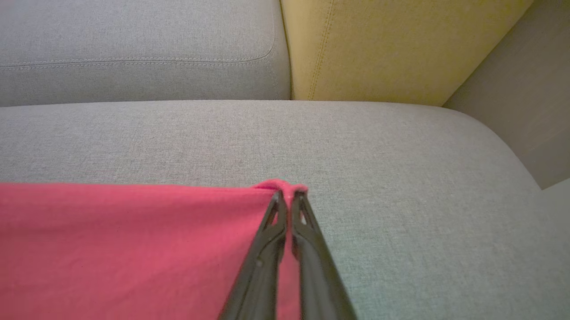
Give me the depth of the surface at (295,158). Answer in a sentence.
I'd estimate 21.1 cm.
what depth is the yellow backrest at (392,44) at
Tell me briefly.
Roughly 29.7 cm from the viewpoint.
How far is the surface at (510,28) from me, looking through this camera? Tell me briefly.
About 28.3 cm from the camera.
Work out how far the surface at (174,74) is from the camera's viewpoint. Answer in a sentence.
It's 36.0 cm away.
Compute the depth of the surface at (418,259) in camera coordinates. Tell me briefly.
16.4 cm.
